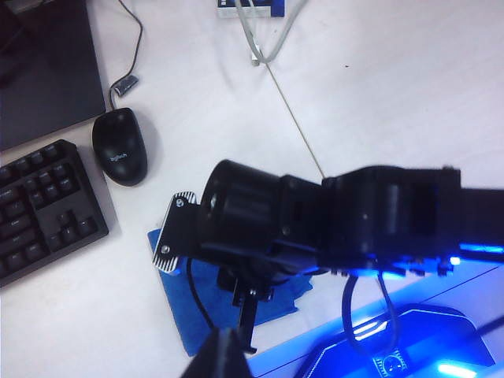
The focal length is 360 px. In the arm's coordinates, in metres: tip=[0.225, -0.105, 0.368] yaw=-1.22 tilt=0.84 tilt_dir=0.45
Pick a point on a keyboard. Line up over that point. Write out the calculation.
Keyboard: at (51, 216)
Going straight down, the gripper lands at: (279, 317)
Gap right in the picture: about -0.281 m
Gap up in the picture: about 0.113 m
Picture right, in the arm's axes = (cos(yaw), sin(yaw)) = (cos(-1.22), sin(-1.22)) = (0.344, -0.939)
Picture up, in the arm's axes = (-sin(yaw), cos(yaw)) = (0.939, 0.344)
Move = gap right * picture right + gap up * picture up = -0.281 * (0.344, -0.939) + 0.113 * (0.939, 0.344) = (0.009, 0.303) m
New position = tip + move = (0.225, -0.105) + (0.009, 0.303) = (0.234, 0.198) m
Distance to move = sqrt(0.009^2 + 0.303^2) = 0.303 m
Lined up before the move (within 0.02 m)? 0.303 >= 0.02, so no
